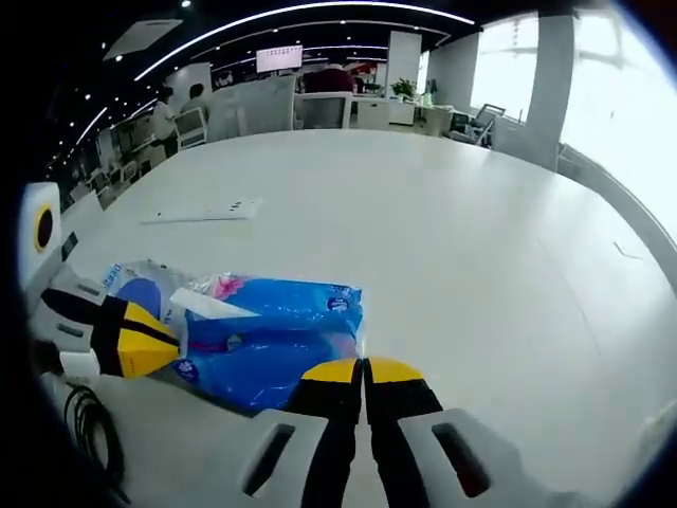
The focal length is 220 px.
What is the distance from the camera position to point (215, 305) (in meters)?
0.133

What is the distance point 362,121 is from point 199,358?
9.365 ft

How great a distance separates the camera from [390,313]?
192mm

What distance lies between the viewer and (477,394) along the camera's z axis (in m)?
0.135

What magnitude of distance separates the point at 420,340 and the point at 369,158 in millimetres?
443

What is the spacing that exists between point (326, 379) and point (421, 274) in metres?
0.167

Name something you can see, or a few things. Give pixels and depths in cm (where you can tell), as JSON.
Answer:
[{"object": "power strip", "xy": [203, 215], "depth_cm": 30.4}, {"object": "black cable", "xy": [90, 434]}, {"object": "white table", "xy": [444, 243], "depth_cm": 26.7}, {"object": "crinkled blue-and-pink plastic pack", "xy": [273, 339], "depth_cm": 12.9}]

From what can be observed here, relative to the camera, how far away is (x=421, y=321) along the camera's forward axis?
187 mm

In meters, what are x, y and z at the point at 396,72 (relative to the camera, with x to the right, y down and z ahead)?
(0.866, -4.072, 3.580)

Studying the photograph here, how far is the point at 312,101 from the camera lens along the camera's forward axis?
0.911 meters

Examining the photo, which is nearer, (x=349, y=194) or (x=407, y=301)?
(x=407, y=301)

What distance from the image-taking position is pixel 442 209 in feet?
1.087

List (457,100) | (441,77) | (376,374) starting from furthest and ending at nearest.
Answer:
1. (441,77)
2. (457,100)
3. (376,374)

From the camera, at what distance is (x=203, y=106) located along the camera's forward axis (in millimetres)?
1774

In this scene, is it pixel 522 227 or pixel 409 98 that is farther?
pixel 409 98

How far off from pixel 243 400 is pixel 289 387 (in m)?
0.035

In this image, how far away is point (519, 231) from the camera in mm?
306

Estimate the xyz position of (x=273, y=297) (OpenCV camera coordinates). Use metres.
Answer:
(-0.060, 0.029, 0.152)
